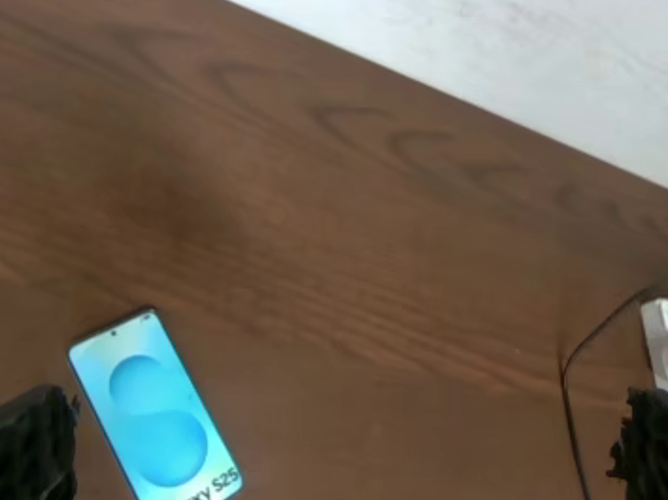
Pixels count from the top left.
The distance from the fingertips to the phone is 37 centimetres.
